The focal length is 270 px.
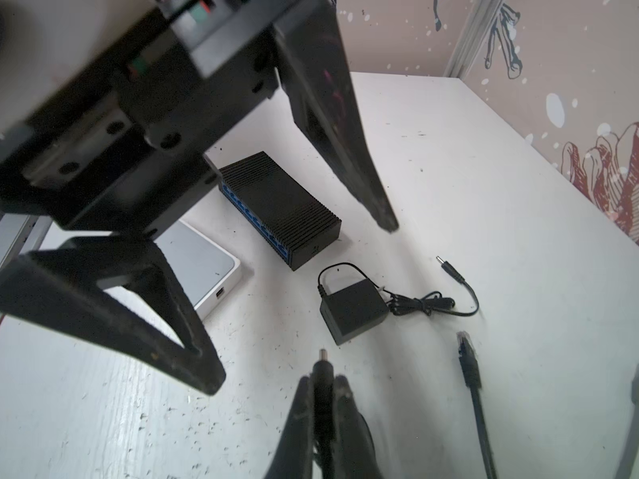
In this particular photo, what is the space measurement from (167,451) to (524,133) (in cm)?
72.0

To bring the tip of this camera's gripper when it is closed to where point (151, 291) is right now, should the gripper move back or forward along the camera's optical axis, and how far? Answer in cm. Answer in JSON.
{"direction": "forward", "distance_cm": 3.8}

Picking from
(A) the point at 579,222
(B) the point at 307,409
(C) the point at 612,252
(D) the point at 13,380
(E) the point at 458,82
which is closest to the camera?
(B) the point at 307,409

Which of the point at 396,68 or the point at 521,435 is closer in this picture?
the point at 521,435

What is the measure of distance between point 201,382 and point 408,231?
10.75 inches

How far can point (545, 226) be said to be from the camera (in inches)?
14.25

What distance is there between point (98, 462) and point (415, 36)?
81.9cm

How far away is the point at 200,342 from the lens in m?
0.12

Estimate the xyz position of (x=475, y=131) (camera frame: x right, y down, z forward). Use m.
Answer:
(0.295, -0.191, 0.499)

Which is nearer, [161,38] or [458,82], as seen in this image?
[161,38]

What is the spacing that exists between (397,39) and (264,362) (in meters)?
0.70

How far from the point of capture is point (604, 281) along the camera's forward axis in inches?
12.49

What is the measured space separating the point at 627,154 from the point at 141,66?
24.35 inches

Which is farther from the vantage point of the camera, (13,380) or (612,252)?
(612,252)

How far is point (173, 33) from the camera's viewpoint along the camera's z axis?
8.2cm

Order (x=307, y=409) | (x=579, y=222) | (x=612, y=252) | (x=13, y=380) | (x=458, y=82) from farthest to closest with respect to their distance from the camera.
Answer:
(x=458, y=82) → (x=579, y=222) → (x=612, y=252) → (x=13, y=380) → (x=307, y=409)

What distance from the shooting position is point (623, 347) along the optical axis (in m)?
0.27

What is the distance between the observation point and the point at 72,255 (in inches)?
3.81

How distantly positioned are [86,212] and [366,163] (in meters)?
0.11

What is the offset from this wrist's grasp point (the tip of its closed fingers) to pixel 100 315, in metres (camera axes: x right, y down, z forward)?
(-0.073, -0.025, -0.004)

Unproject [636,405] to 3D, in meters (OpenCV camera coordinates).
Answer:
(0.275, 0.135, 0.232)

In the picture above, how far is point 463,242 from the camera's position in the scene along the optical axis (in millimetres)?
325

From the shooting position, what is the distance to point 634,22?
1.260 feet

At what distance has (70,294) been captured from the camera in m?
0.09

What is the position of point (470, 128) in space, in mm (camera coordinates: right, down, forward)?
(286, -197, 503)

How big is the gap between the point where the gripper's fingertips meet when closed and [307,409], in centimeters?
1.9

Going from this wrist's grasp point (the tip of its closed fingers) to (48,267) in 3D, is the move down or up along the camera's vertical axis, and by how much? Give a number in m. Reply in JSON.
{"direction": "up", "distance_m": 0.041}
